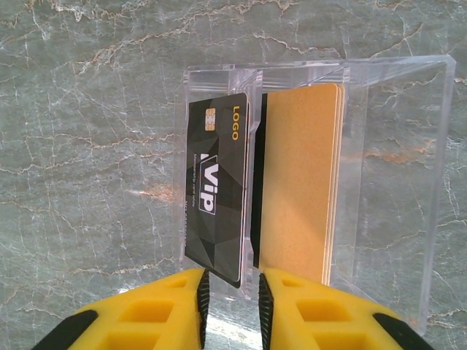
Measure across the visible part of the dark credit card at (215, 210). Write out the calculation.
True span: about 8.6 cm
Edge pixels: (214, 273), (218, 98)
Apparent span = sqrt((218 - 214)^2 + (273 - 98)^2) = 175 px
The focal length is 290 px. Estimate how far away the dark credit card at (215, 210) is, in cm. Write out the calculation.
Distance from the camera = focal length * true span / apparent span = 290 * 8.6 / 175 = 14.3 cm
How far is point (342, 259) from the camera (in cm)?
16.9
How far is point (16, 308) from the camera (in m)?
0.200
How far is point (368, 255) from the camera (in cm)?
16.7
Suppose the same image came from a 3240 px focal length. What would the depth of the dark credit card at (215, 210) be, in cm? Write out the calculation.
Distance from the camera = focal length * true span / apparent span = 3240 * 8.6 / 175 = 159.2 cm
